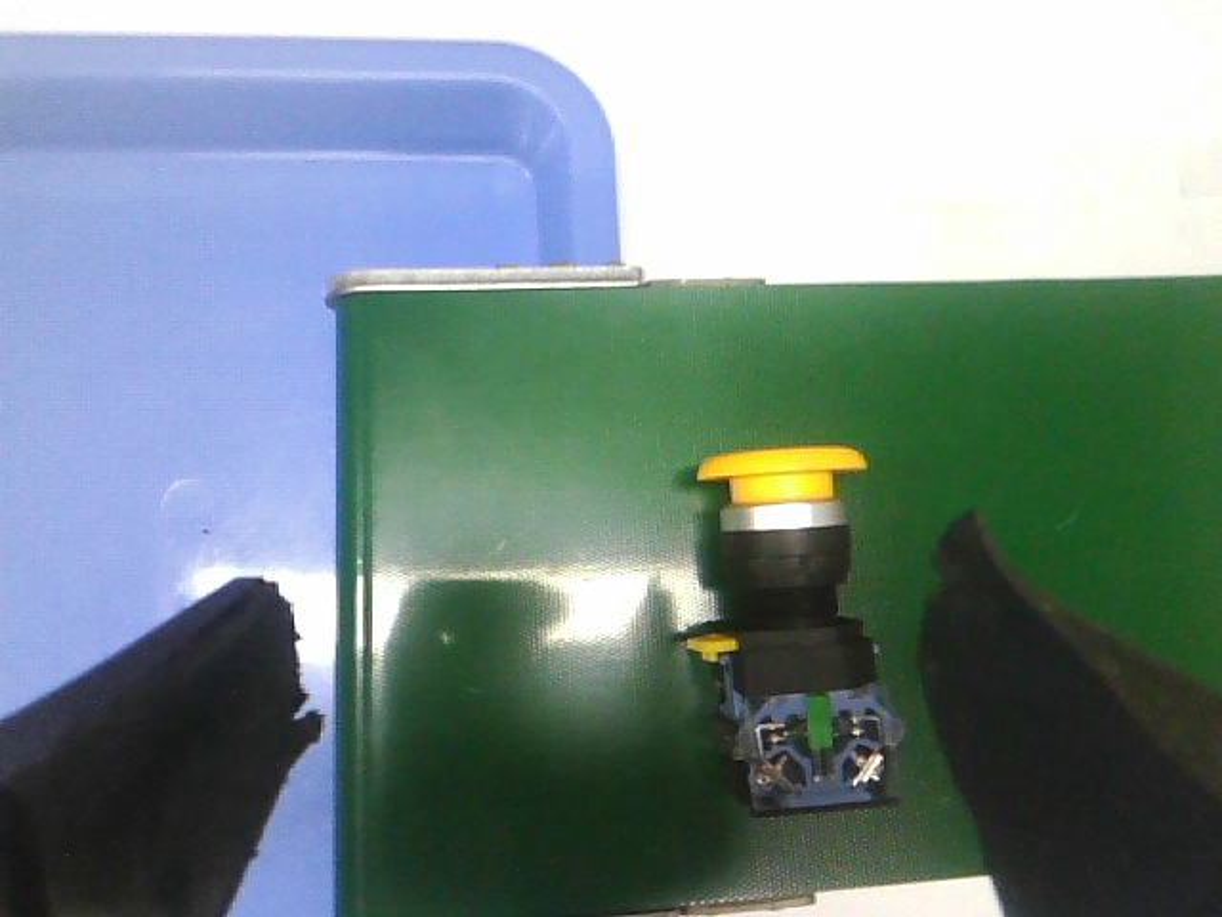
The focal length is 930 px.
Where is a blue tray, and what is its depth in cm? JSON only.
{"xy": [193, 182], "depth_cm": 30.2}
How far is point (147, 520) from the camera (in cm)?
27.9
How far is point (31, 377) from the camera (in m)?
0.286
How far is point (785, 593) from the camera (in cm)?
20.8
